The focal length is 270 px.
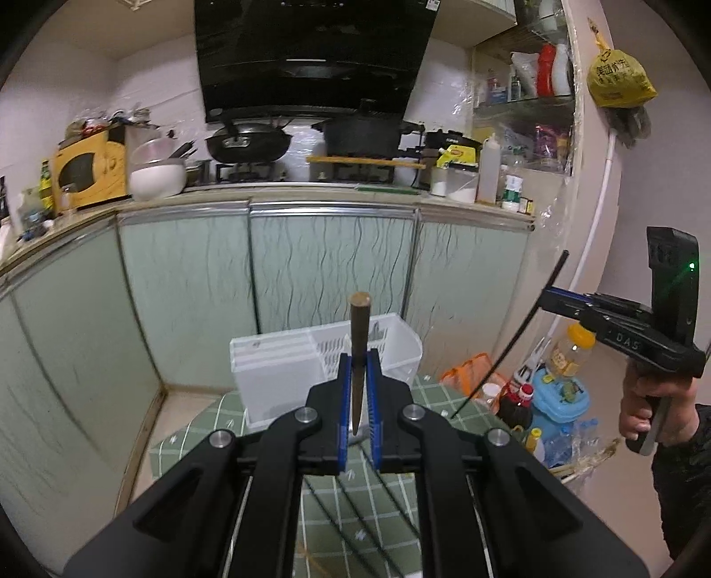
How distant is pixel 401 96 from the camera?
0.917 metres

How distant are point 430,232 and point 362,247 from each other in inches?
7.74

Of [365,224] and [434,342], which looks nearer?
[365,224]

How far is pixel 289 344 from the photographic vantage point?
327mm

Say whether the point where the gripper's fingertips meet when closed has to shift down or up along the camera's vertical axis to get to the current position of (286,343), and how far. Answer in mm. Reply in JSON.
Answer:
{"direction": "down", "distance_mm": 24}

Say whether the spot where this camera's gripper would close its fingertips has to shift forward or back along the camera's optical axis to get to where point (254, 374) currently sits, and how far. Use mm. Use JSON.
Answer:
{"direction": "forward", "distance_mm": 156}

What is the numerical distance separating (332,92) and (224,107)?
18.57 inches

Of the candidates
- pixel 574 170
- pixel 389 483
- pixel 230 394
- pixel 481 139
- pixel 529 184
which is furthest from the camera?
pixel 481 139

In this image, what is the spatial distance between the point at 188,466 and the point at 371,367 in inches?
2.98

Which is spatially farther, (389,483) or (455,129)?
(455,129)

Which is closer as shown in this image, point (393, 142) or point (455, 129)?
point (393, 142)

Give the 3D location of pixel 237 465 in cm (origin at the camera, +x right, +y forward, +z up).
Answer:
(-3.4, 6.2, -4.8)

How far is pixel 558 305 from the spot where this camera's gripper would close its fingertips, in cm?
18.9

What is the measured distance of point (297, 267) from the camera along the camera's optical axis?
738mm

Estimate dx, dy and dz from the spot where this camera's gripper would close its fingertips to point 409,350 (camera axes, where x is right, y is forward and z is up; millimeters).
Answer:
(76, 244, -42)

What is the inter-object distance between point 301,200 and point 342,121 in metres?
0.382

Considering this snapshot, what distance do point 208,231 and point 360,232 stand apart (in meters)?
0.416

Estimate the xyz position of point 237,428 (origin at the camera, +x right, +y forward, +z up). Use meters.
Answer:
(-0.200, 0.389, -0.222)

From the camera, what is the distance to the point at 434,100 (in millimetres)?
1045

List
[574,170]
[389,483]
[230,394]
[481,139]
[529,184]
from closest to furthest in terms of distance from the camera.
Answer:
[389,483], [230,394], [574,170], [529,184], [481,139]

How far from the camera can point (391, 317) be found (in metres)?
0.410

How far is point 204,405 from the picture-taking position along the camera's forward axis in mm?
889

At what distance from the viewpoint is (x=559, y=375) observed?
765mm

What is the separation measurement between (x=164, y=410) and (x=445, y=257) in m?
1.179

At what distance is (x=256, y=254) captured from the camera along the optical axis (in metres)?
0.701

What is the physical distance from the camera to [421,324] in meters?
0.872

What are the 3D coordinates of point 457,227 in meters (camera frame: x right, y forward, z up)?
(0.296, 0.741, 0.197)
